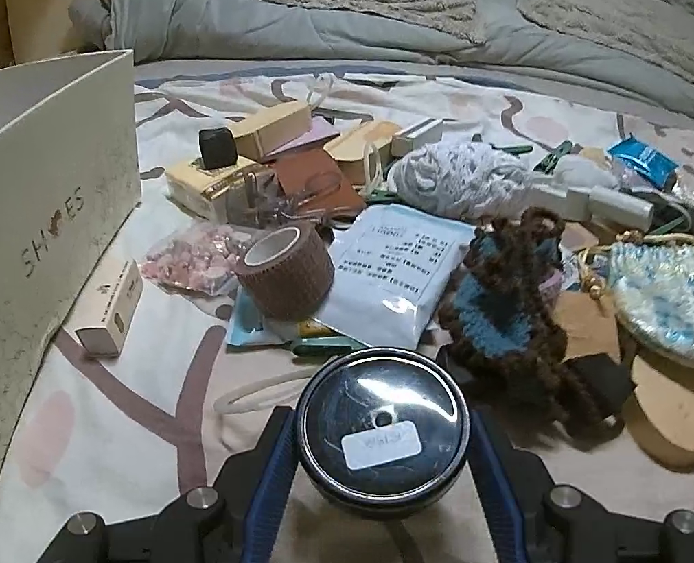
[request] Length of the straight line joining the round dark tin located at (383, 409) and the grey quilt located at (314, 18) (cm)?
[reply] 74.1
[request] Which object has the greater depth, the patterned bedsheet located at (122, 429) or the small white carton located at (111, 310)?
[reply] small white carton
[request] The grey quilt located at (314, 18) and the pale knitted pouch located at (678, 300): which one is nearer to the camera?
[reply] pale knitted pouch
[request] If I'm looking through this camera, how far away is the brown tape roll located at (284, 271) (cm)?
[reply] 17.3
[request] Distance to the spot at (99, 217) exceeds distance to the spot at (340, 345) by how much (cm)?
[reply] 4.6
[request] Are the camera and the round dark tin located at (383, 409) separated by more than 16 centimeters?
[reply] no
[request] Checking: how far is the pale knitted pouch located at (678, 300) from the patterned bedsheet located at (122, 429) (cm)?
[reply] 28.5
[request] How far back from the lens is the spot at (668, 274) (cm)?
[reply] 20.2
